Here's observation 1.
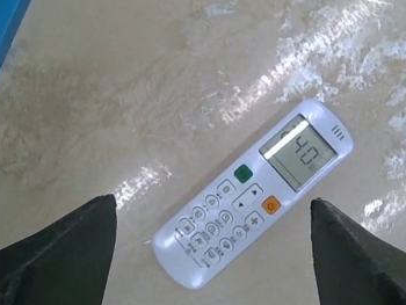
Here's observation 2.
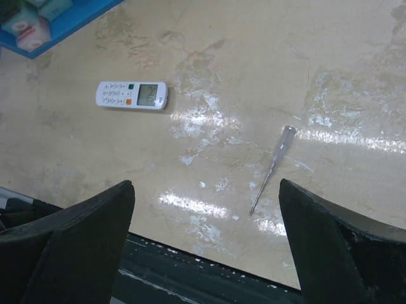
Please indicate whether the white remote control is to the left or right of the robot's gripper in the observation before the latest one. right
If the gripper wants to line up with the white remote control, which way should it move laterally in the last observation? left
